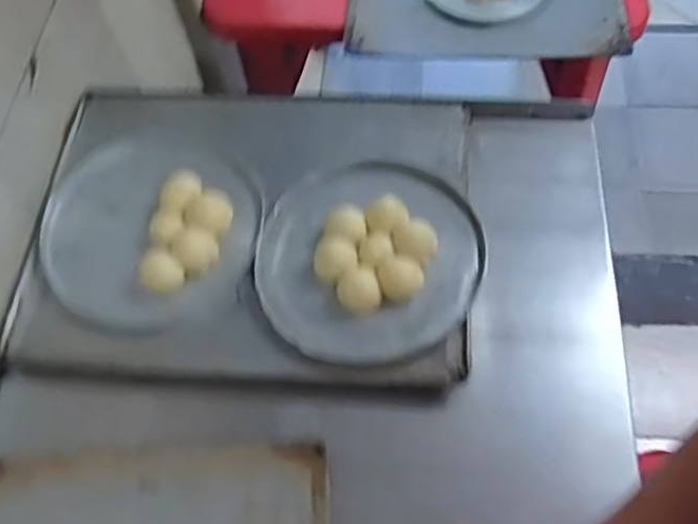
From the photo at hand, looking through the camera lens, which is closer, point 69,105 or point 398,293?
point 398,293

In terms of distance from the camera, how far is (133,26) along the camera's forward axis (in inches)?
42.08

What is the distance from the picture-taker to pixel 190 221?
2.272 feet

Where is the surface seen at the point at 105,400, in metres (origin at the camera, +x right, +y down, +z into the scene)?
(-0.233, 0.133, 0.651)

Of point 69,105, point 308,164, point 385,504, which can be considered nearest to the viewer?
point 385,504

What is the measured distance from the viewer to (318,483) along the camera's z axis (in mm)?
597

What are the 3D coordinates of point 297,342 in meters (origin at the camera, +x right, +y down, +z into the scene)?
(-0.049, 0.077, 0.640)

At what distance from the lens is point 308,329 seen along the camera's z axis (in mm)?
647

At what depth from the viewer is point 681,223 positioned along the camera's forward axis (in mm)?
1662

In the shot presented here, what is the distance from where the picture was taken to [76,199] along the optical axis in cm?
72.1

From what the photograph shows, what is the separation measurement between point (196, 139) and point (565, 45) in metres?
0.61

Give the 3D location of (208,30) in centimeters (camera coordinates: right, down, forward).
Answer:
(-24.1, -39.8, 115.9)

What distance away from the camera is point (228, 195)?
715 mm

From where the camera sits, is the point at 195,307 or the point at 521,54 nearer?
the point at 195,307

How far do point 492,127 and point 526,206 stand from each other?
11.5 centimetres

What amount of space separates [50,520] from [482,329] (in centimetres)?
41.9

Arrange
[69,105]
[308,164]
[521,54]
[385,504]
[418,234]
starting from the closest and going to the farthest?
[385,504] < [418,234] < [308,164] < [69,105] < [521,54]

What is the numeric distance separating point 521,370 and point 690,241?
1223 mm

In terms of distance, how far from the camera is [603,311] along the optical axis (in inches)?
25.57

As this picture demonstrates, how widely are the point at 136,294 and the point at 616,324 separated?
47.6cm

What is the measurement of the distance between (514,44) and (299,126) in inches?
18.53

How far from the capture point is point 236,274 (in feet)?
2.22

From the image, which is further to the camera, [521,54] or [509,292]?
[521,54]
